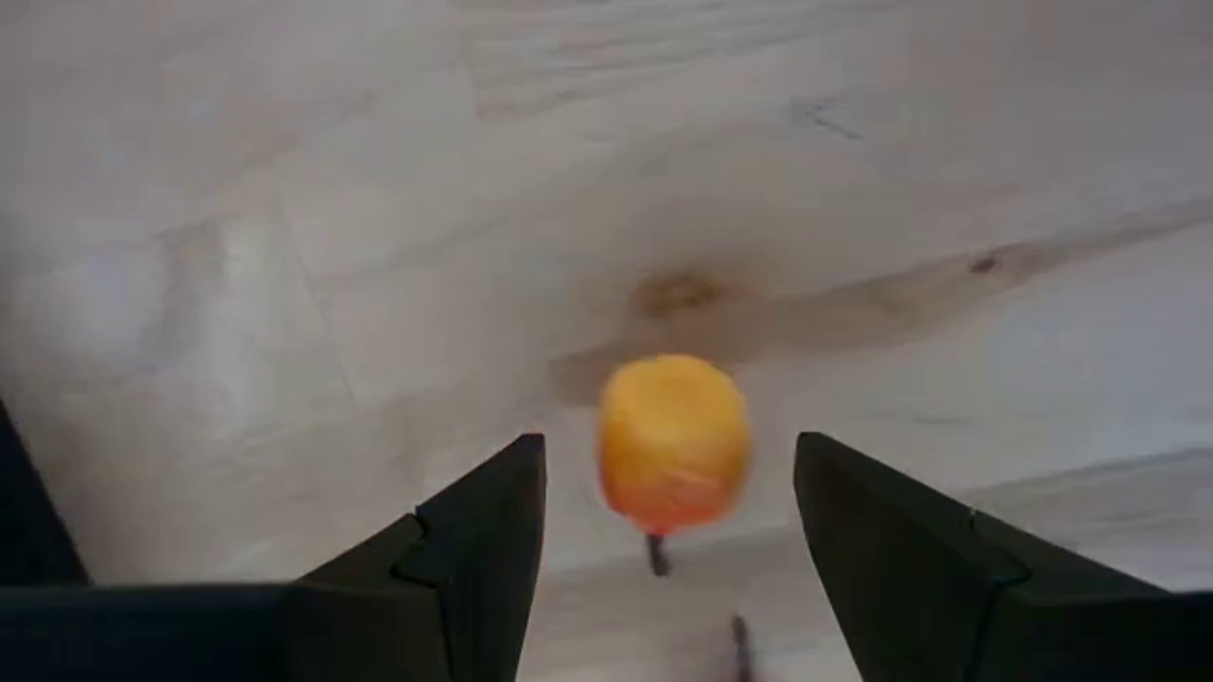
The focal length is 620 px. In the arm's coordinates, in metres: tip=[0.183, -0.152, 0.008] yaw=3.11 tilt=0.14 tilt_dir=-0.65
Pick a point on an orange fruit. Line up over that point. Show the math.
Orange fruit: pixel (673, 440)
Going straight down, the gripper lands at: (668, 454)
Offset right in the image ≈ 0.001 m
Offset up in the image ≈ 0.007 m
Image right, in the arm's axes = (cos(yaw), sin(yaw)) = (cos(3.11), sin(3.11)) = (-1.000, 0.032)
Image up, in the arm's axes = (-sin(yaw), cos(yaw)) = (-0.032, -1.000)
Move = offset right * image right + offset up * image up = 0.001 * (-1.000, 0.032) + 0.007 * (-0.032, -1.000) = (-0.001, -0.007) m
Goal = tip + move = (0.183, -0.152) + (-0.001, -0.007) = (0.182, -0.159) m
Distance to move = sqrt((-0.001)^2 + (-0.007)^2) = 0.007 m
Lined up before the move (within 0.02 m)? 0.007 < 0.02, so yes
